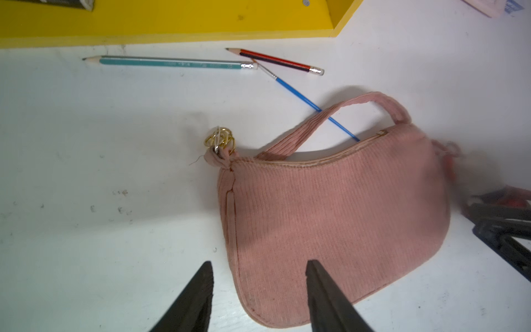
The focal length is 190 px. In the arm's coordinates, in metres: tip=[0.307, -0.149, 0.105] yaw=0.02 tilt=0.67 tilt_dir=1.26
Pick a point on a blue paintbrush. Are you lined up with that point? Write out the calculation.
Blue paintbrush: at (301, 97)
Where the gripper would land, going straight down: (244, 242)
Gap right in the picture: about 0.073 m
Gap up in the picture: about 0.145 m
Picture right, in the arm's axes = (cos(yaw), sin(yaw)) = (cos(0.02), sin(0.02)) = (1.000, 0.020)
Picture up, in the arm's axes = (-sin(yaw), cos(yaw)) = (-0.020, 1.000)
Move = gap right * picture right + gap up * picture up = 0.073 * (1.000, 0.020) + 0.145 * (-0.020, 1.000) = (0.070, 0.146) m
New position = tip + move = (0.307, -0.149) + (0.070, 0.146) = (0.377, -0.003) m
Distance to move = sqrt(0.070^2 + 0.146^2) = 0.162 m
Lined up (within 0.02 m)? 0.162 >= 0.02, so no
